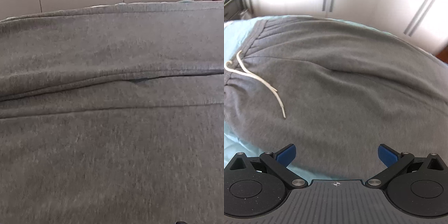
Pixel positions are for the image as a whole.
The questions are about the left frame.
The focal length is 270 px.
Q1. Measure point x=11, y=3 to the pants at x=81, y=149, straight line. Measure in centimetres. Number only.
A1. 115.1

Q2. Measure point x=112, y=24 to point x=202, y=15, straight line. Measure in centimetres. Number only.
A2. 20.1

Q3. Measure point x=4, y=12 to point x=96, y=137, straight line. Measure in centimetres. Number only.
A3. 116.0

Q4. Measure point x=52, y=158 to point x=4, y=138, straight line. Measure in centimetres. Number only.
A4. 6.6

Q5. Point x=202, y=15 vs point x=4, y=138: how much deeper into the scene is the first, in centimetres? Number only.
A5. 25.0

Q6. i need the depth for the pants at x=81, y=149
Measure in centimetres. Number only.
A6. 30.1

Q7. What distance separates point x=52, y=158 from the camera, in centimetres? Number only.
A7. 29.3

